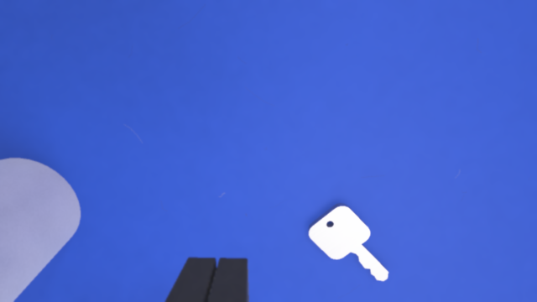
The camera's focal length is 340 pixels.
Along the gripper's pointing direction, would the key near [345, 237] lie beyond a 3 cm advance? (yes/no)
Yes.

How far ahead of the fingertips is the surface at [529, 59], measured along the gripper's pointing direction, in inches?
3.0 in.

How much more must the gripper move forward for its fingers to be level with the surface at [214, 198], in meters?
0.069 m.

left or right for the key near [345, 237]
Right.

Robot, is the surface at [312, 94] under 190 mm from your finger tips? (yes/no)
Yes.

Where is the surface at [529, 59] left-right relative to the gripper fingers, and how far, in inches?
Right by 4.7 in.

